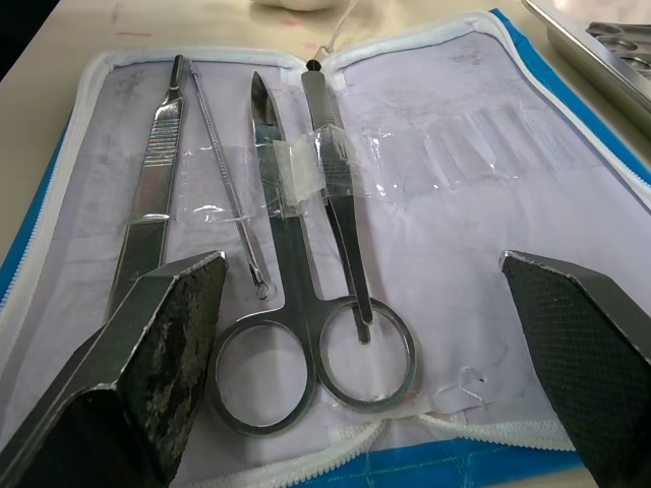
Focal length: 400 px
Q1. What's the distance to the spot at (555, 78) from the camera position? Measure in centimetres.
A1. I'd estimate 15.9 cm.

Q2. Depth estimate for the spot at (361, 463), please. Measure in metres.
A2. Somewhere near 0.078 m.

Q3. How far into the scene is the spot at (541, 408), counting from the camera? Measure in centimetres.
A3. Looks like 8.3 cm.

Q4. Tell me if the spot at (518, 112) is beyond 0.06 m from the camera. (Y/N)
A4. Y

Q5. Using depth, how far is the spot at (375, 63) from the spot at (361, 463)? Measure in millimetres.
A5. I get 143 mm.

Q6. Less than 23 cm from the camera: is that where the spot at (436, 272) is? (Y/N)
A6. Y

